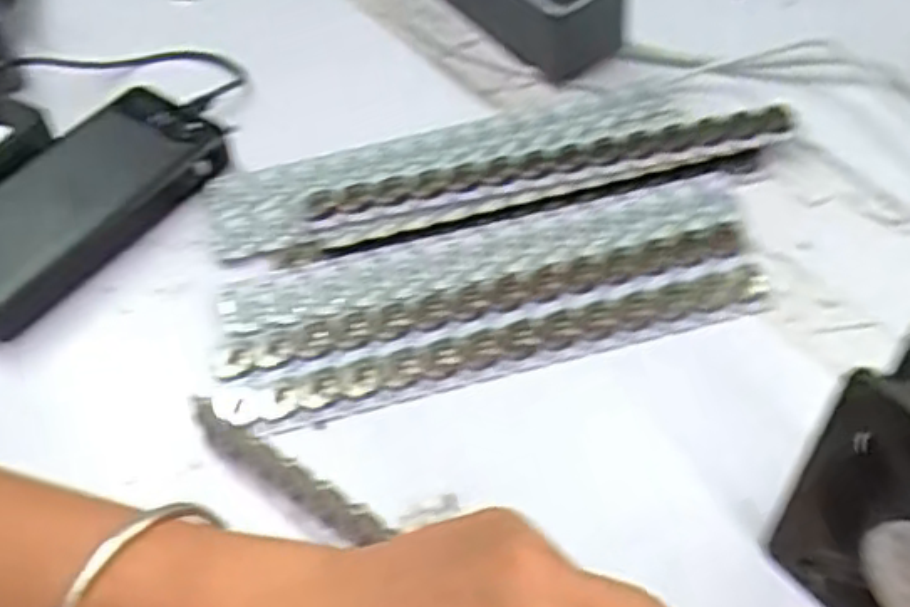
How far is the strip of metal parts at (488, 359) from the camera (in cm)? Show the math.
Opposite edges: (219, 415), (764, 284)
Physical size ≈ 24.7 cm
Apparent size = √((764 − 219)² + (415 − 284)²) = 561 px
Focal length ≈ 980 px
Depth = focal length × physical size ÷ apparent size = 980 × 24.7 ÷ 561 = 43.1 cm
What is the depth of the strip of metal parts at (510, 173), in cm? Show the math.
Opposite edges: (307, 222), (792, 115)
Physical size ≈ 24.6 cm
Apparent size = √((792 − 307)² + (222 − 115)²) = 497 px
Depth = focal length × physical size ÷ apparent size = 980 × 24.6 ÷ 497 = 48.5 cm
